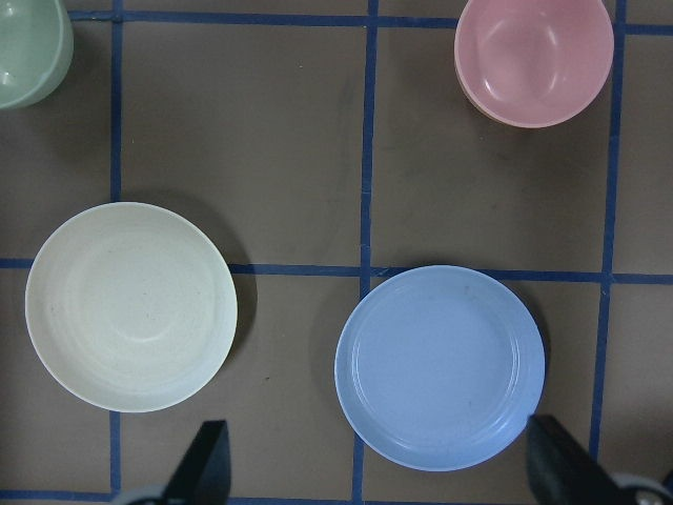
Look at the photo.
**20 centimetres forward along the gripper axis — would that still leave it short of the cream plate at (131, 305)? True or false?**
true

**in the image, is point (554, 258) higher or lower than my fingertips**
higher

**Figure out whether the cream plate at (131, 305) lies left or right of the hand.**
left

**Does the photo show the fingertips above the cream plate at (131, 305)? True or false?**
false

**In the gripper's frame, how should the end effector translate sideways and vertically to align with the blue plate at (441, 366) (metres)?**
0.089 metres right; 0.087 metres down

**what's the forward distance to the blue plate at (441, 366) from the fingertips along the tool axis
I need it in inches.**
12.7 inches

